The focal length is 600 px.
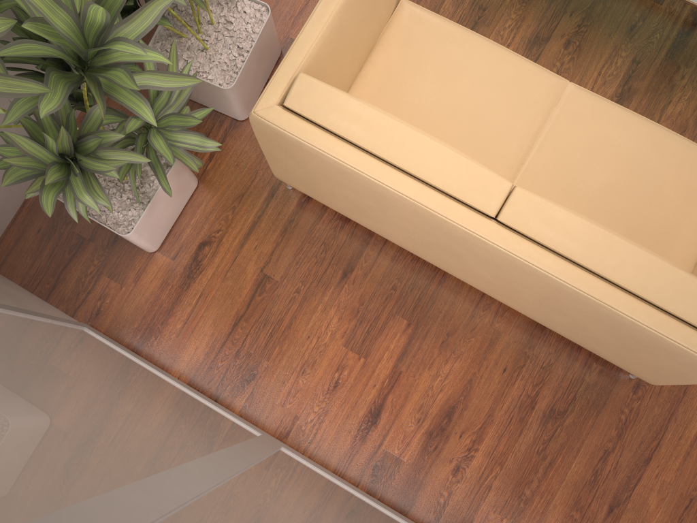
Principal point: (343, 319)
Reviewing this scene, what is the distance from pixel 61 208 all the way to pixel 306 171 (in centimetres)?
134

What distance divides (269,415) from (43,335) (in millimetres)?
1011

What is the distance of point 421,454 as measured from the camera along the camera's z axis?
2.63 metres

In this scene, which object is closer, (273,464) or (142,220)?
(273,464)

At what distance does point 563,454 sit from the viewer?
2.60 m

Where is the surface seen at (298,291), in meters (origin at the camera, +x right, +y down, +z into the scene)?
(-0.21, -0.13, 2.75)

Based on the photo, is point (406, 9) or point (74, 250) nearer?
point (406, 9)

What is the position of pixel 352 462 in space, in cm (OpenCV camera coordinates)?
(4, 62, 264)

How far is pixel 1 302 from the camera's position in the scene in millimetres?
2221

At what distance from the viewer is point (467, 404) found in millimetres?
2646

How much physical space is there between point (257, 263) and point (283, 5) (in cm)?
128

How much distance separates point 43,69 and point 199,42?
0.74 meters

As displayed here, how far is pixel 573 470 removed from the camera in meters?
2.59

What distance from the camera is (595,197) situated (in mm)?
2301

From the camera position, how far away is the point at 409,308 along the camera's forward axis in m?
2.71

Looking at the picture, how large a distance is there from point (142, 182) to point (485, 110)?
1.44 metres

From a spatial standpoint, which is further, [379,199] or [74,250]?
[74,250]

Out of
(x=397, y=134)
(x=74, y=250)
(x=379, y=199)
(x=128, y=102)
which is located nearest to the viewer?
(x=128, y=102)

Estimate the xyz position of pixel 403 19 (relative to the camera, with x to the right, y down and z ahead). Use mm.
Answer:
(241, -1218, 2436)

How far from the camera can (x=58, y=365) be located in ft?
5.85

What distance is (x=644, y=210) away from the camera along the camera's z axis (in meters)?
2.28

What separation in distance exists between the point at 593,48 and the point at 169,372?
2.48 meters

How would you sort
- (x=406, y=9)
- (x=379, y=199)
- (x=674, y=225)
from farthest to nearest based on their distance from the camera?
(x=406, y=9) → (x=674, y=225) → (x=379, y=199)
